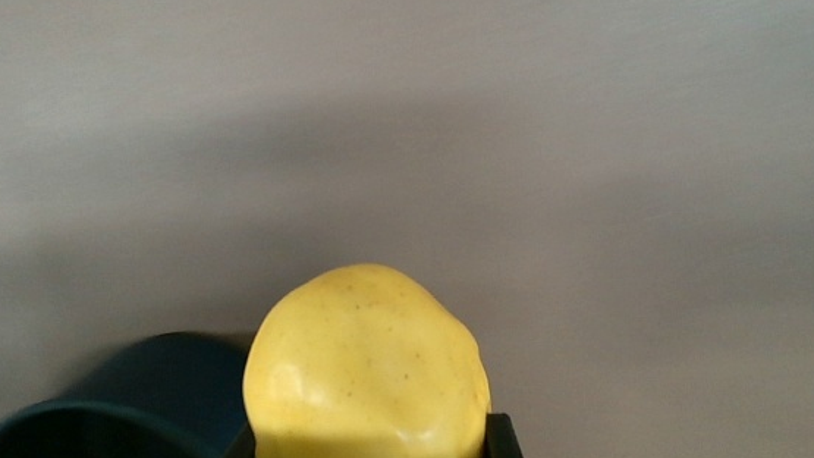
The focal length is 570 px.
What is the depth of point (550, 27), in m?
0.26
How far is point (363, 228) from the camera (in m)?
0.29
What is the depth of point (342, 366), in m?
0.12
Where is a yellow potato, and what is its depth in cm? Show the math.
Location: (368, 392)
Opposite edges: (251, 423), (483, 423)
Span in pixels = 483 − 251 = 232 px
True span ≈ 5.4 cm
Distance from the camera = focal length × true span / span in pixels = 570 × 5.4 / 232 = 13.3 cm
